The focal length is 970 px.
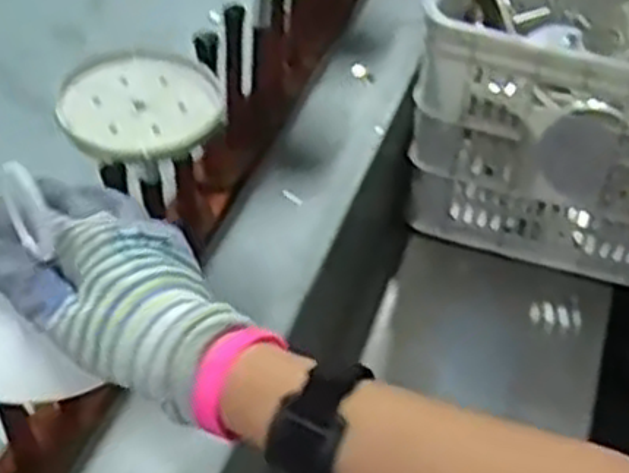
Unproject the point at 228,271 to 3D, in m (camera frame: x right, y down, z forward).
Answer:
(-0.072, 0.031, 0.853)

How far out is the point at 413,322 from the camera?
3.411 feet

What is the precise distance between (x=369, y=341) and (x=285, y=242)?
0.684ft

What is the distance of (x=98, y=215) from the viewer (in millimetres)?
510

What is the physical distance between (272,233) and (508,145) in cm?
30.1

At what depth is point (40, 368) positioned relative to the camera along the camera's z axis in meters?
0.494

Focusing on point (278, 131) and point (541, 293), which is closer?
point (278, 131)

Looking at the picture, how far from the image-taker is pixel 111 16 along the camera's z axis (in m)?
1.106

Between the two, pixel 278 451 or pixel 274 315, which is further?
pixel 274 315

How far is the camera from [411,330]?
1.035m

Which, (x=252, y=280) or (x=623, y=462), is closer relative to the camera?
(x=623, y=462)

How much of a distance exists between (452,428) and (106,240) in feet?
0.643

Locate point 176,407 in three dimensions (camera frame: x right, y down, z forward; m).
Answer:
(-0.062, 0.078, 0.450)

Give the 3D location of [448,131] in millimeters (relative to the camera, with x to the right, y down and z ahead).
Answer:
(144, -113, 1044)

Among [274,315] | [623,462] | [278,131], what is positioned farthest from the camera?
[278,131]

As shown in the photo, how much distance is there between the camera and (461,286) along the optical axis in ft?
3.530

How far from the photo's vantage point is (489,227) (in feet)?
3.653

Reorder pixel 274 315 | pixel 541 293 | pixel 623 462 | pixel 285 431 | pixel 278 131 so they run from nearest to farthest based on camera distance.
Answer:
pixel 623 462 < pixel 285 431 < pixel 274 315 < pixel 278 131 < pixel 541 293

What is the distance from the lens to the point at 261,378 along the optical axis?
43.2 cm

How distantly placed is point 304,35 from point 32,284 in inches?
23.67

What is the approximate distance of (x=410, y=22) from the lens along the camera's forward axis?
1109mm

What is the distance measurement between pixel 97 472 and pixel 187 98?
0.874 ft

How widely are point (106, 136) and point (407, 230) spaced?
53.1 cm
